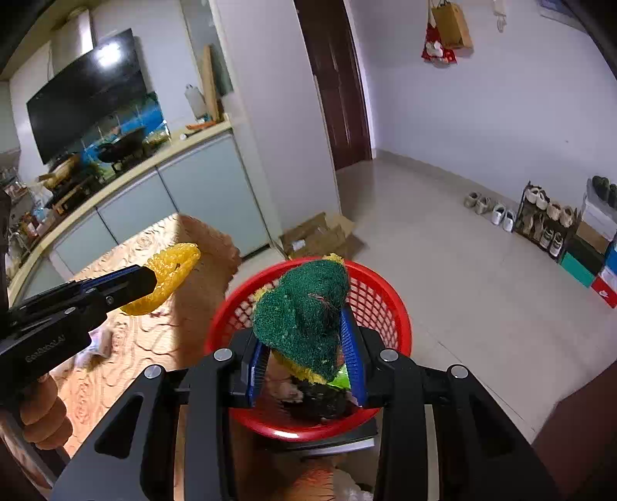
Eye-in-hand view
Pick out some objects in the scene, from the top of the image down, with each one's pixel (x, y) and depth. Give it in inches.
- wooden cutting board: [208, 86]; 32.5 in
- white shoe: [470, 200]; 50.5 in
- white shoe: [482, 205]; 47.4 in
- white shoe: [498, 213]; 43.7 in
- white shoe: [507, 224]; 41.8 in
- cardboard box: [324, 234]; 40.3 in
- red plastic basket: [375, 305]; 10.1 in

